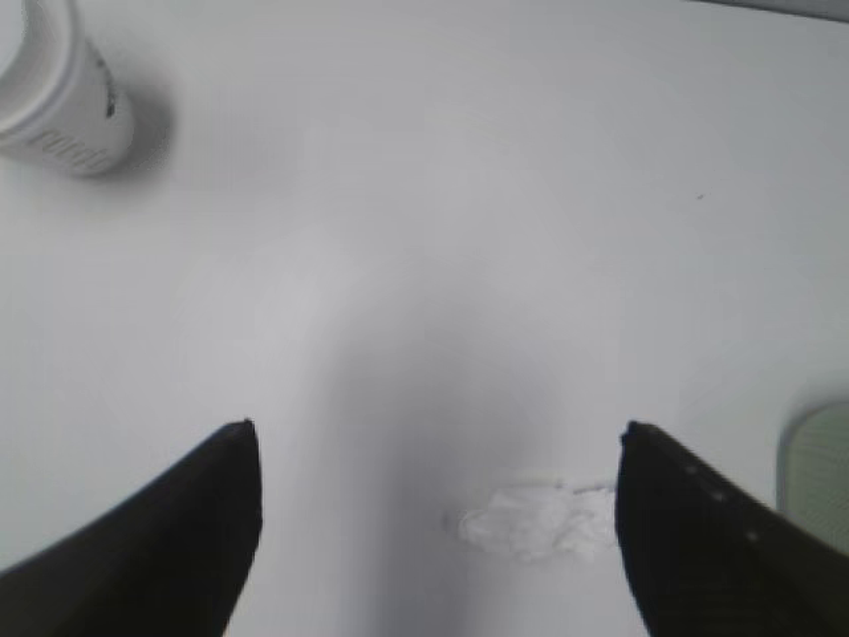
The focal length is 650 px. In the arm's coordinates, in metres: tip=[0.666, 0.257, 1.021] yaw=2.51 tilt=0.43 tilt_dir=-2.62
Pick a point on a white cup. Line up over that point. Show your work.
White cup: pixel (53, 86)
Going straight down, the gripper lands at: (354, 372)
Error right in the image ≈ -0.122 m
Error up in the image ≈ 0.118 m
Image right, in the arm's axes = (cos(yaw), sin(yaw)) = (cos(2.51), sin(2.51)) = (-0.807, 0.590)
Image up, in the arm's axes = (-sin(yaw), cos(yaw)) = (-0.590, -0.807)
Move = error right × image right + error up × image up = -0.122 × (-0.807, 0.590) + 0.118 × (-0.590, -0.807) = (0.029, -0.167) m
Goal = tip + move = (0.666, 0.257) + (0.029, -0.167) = (0.695, 0.090) m
Length of the move = √(0.029² + (-0.167)²) = 0.169 m
Lined up before moving (within 0.02 m)? 0.169 ≥ 0.02, so no
